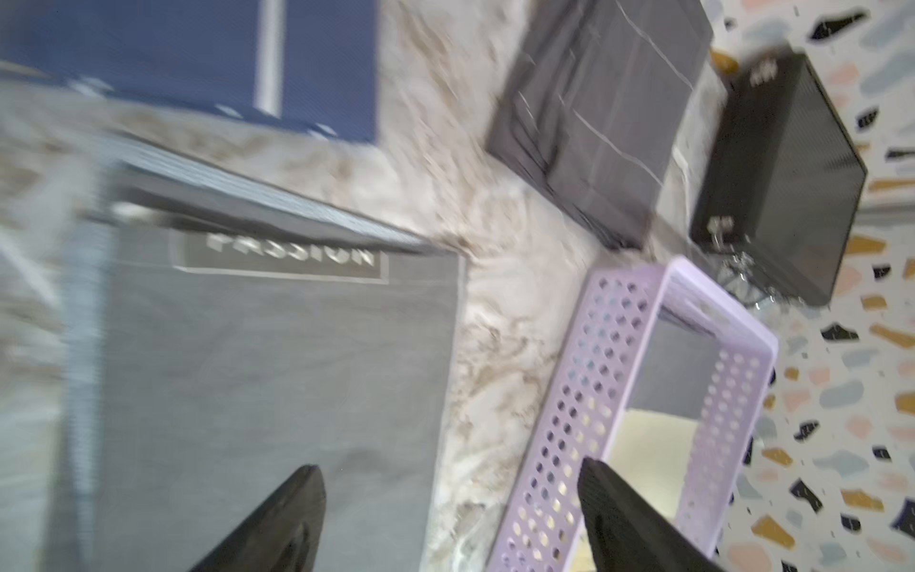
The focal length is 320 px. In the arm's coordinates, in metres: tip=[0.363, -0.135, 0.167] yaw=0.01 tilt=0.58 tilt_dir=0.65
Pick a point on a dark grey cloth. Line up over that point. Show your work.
Dark grey cloth: at (611, 58)
Going straight down, the gripper lands at: (354, 340)
Error right in the image ≈ 0.238 m
Error up in the image ≈ 0.221 m
Image right, in the arm's axes = (cos(yaw), sin(yaw)) = (cos(0.01), sin(0.01)) = (1.000, 0.010)
Image up, in the arm's axes = (-sin(yaw), cos(yaw)) = (-0.010, 1.000)
Move = error right · image right + error up · image up = 0.238 · (1.000, 0.010) + 0.221 · (-0.010, 1.000) = (0.236, 0.223) m
Goal = tip + move = (0.363, -0.135) + (0.236, 0.223) = (0.599, 0.088) m
Distance to move = √(0.236² + 0.223²) = 0.325 m
Lined up before the move (within 0.02 m)? 0.325 ≥ 0.02, so no
